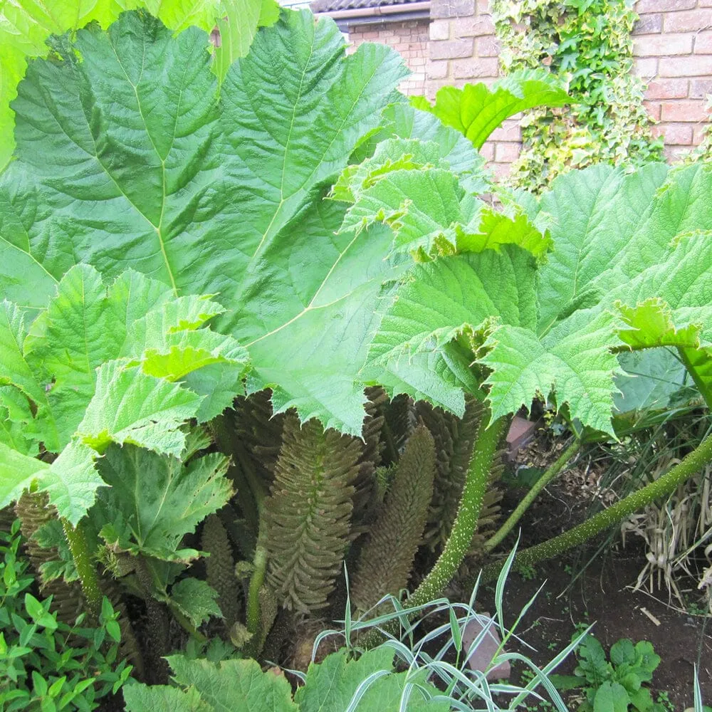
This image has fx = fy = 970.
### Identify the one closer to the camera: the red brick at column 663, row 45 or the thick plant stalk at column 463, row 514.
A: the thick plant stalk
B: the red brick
A

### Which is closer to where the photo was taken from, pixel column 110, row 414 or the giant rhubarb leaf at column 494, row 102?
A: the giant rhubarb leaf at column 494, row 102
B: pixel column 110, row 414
B

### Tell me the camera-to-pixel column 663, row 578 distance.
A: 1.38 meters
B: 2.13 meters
B

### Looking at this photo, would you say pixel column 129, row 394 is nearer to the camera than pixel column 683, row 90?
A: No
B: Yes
B

